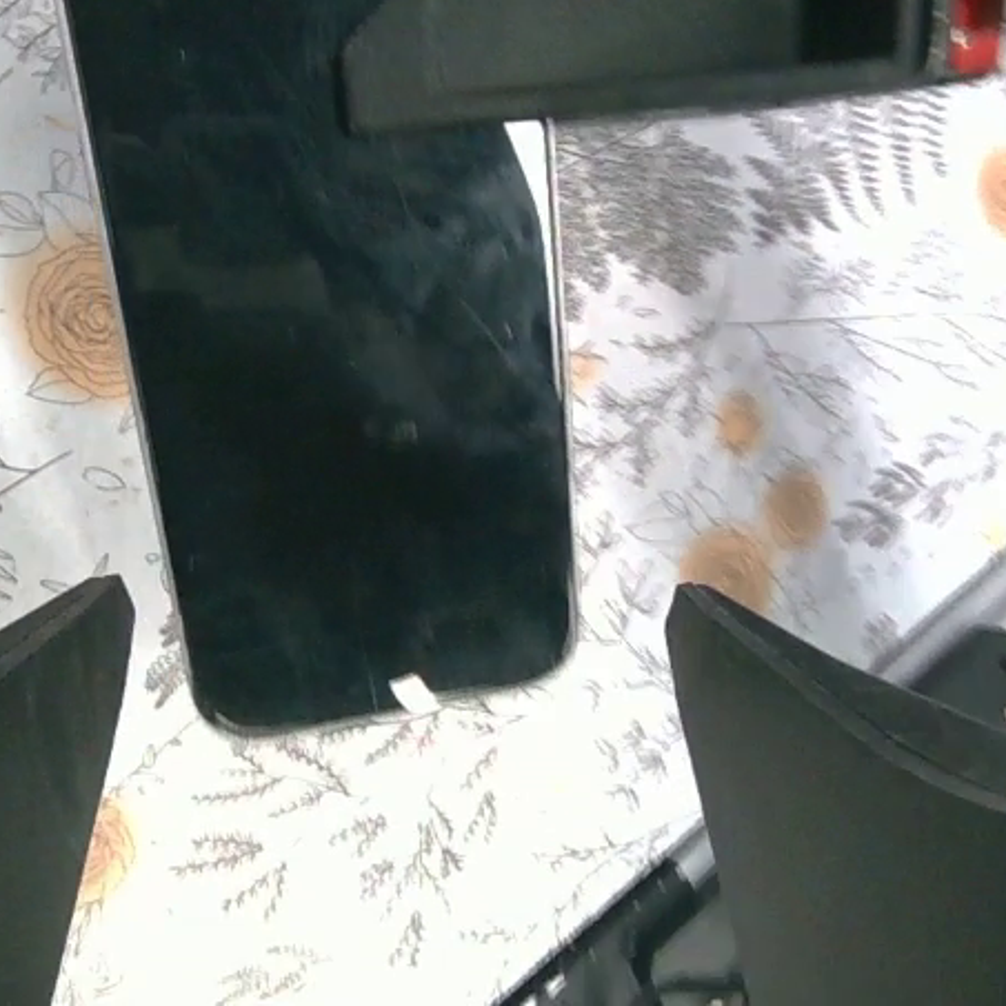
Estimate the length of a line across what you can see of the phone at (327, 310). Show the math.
Real size ≈ 6.9 cm
Edges: (127, 345), (551, 272)
Apparent size = √((551 − 127)² + (345 − 272)²) = 430 px
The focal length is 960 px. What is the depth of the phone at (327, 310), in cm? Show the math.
Depth = focal length × real size / apparent size = 960 × 6.9 / 430 = 15.4 cm
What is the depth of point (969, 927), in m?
0.070
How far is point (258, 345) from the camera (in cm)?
15.2
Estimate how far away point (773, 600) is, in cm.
33.9
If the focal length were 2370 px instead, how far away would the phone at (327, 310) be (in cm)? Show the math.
Depth = focal length × real size / apparent size = 2370 × 6.9 / 430 = 38.0 cm
